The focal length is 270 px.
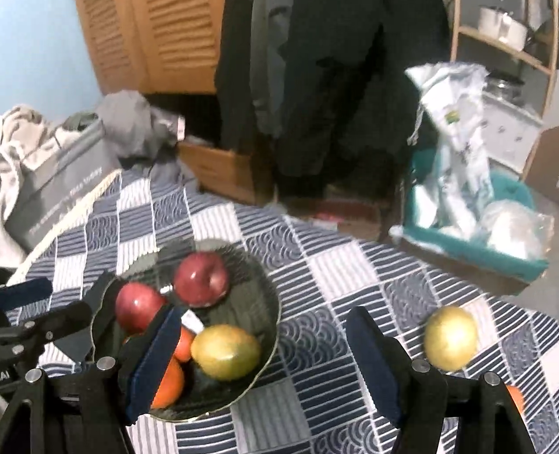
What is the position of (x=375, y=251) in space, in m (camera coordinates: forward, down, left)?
(0.360, 0.032, -0.133)

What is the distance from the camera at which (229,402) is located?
0.728 feet

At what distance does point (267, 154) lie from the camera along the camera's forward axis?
0.849 metres

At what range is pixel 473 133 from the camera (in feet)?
1.504

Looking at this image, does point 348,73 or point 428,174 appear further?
point 428,174

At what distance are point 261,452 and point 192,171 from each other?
93.3 centimetres

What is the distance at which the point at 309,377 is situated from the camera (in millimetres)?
254

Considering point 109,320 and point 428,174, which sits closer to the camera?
point 109,320

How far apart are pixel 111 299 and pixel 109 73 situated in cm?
97.4

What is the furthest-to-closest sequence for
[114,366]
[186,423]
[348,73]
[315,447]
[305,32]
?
1. [348,73]
2. [305,32]
3. [186,423]
4. [315,447]
5. [114,366]

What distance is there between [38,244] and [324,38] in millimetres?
675

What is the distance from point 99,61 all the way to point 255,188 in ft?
2.823

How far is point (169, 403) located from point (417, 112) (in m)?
0.546

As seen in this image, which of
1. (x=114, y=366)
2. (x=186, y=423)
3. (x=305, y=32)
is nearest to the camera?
(x=114, y=366)

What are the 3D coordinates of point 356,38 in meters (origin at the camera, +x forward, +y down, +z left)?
(0.385, -0.335, -0.141)

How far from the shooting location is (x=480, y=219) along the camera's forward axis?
0.443 metres

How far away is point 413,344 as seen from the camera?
0.929 ft

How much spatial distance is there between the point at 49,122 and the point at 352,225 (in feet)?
3.072

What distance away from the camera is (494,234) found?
419 millimetres

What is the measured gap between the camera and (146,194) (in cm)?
47.5

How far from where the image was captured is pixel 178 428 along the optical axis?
22.5 cm

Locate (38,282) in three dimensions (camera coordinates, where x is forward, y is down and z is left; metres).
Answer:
(0.154, 0.043, 0.195)

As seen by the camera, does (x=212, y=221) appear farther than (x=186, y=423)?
Yes
